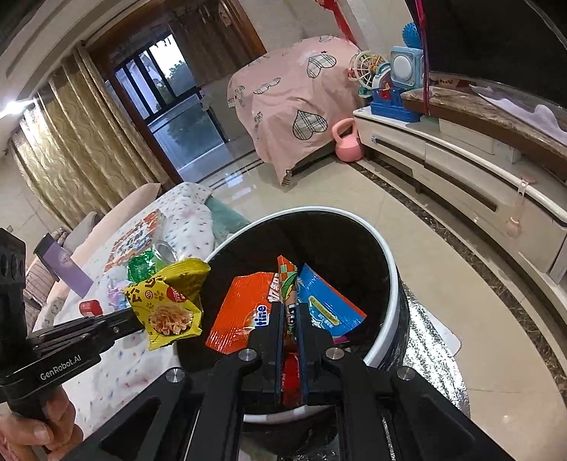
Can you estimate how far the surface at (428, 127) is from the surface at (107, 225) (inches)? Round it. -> About 86 in.
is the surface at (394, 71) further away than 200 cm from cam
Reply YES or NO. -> NO
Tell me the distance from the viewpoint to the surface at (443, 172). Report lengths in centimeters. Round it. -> 66 cm.
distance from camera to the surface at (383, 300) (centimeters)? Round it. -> I'd say 14 cm.
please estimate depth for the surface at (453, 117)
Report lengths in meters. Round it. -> Depth: 0.50 m.
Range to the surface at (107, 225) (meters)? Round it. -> It's 1.52 m away.
